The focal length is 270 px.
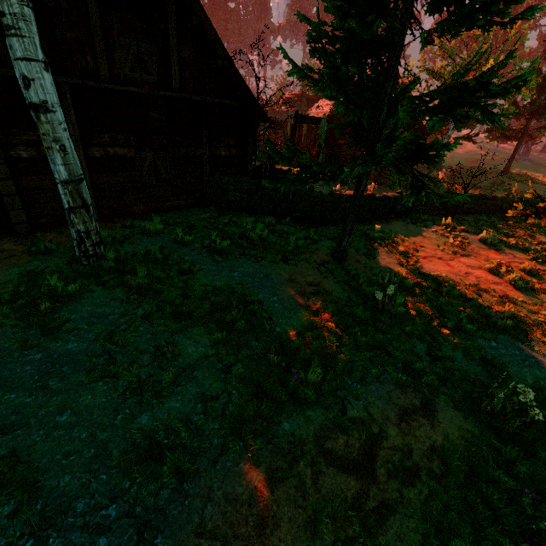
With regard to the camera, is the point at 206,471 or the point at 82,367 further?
the point at 82,367

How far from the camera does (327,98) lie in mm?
6141

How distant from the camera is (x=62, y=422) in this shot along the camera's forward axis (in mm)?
3246

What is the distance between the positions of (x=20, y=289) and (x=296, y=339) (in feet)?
17.8

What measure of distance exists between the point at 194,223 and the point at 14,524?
784 cm

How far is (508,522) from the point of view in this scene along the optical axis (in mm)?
3176

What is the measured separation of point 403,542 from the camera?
291cm

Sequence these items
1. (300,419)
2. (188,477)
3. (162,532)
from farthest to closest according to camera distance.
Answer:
(300,419)
(188,477)
(162,532)

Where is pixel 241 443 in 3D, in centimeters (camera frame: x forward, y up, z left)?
(340, -212, 40)

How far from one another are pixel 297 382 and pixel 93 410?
265 centimetres

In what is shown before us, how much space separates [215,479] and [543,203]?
385 inches

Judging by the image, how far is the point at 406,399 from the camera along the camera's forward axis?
431 centimetres

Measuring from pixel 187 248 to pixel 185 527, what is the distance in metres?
6.01

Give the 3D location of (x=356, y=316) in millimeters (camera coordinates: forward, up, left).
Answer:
(5750, -907, -1752)

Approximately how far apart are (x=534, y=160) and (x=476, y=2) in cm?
4821

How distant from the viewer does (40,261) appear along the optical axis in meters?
6.27

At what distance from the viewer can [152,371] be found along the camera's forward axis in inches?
157

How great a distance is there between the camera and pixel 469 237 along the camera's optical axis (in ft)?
35.4

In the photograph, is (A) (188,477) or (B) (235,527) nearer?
(B) (235,527)

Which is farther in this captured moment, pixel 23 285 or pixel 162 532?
pixel 23 285

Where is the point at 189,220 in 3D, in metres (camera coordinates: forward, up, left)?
(9.45, 1.82, 2.88)

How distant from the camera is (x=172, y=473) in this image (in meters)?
2.98

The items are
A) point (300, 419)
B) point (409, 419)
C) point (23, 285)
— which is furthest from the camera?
point (23, 285)
